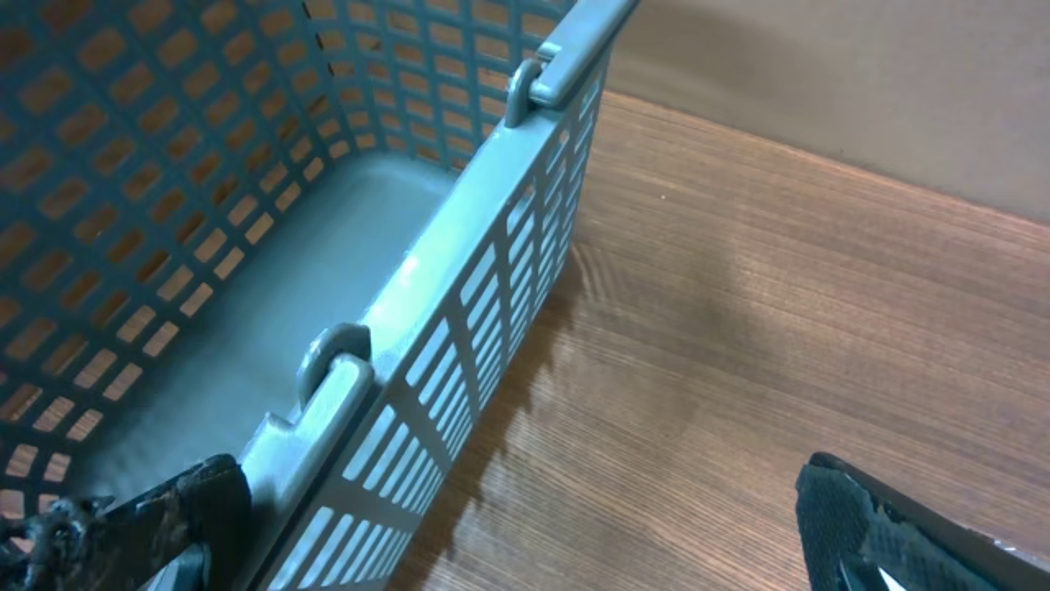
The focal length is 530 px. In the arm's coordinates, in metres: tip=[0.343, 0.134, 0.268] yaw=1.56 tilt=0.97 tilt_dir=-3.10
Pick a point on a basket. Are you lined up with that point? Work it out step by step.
Basket: pixel (292, 166)
Where the gripper would land if it went straight down: (552, 563)
Error right in the picture ≈ -0.214 m
Error up in the picture ≈ 0.293 m
Picture right, in the arm's axes = (cos(yaw), sin(yaw)) = (cos(1.56), sin(1.56)) = (0.011, 1.000)
Picture up, in the arm's axes = (-sin(yaw), cos(yaw)) = (-1.000, 0.011)
Move = error right · picture right + error up · picture up = -0.214 · (0.011, 1.000) + 0.293 · (-1.000, 0.011) = (-0.295, -0.211) m
New position = tip + move = (0.343, 0.134) + (-0.295, -0.211) = (0.048, -0.077) m
Distance to move = √((-0.295)² + (-0.211)²) = 0.363 m
Lined up (within 0.02 m)? 0.363 ≥ 0.02, so no
